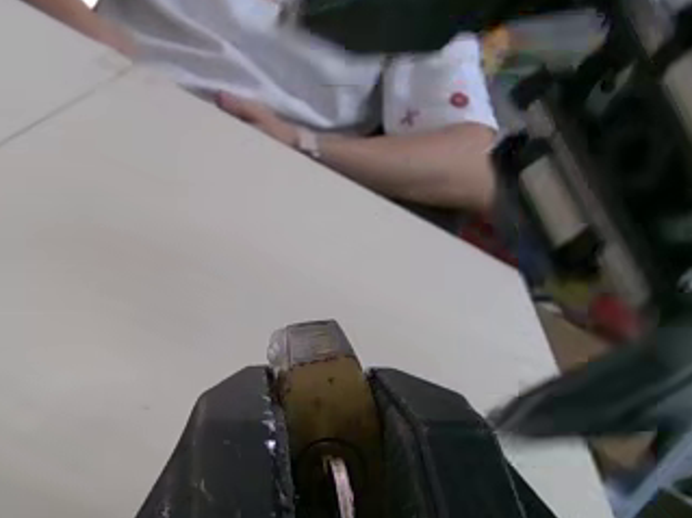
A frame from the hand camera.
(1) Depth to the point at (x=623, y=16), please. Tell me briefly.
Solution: The point at (x=623, y=16) appears at a camera distance of 19.1 cm.
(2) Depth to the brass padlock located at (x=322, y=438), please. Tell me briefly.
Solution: The brass padlock located at (x=322, y=438) appears at a camera distance of 8.8 cm.
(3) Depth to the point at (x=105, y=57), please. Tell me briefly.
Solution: The point at (x=105, y=57) appears at a camera distance of 66.2 cm.
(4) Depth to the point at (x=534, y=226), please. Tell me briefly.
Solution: The point at (x=534, y=226) appears at a camera distance of 19.6 cm.
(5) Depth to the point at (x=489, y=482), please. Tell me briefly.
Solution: The point at (x=489, y=482) appears at a camera distance of 7.3 cm.
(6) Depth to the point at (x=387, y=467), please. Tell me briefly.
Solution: The point at (x=387, y=467) appears at a camera distance of 8.5 cm.
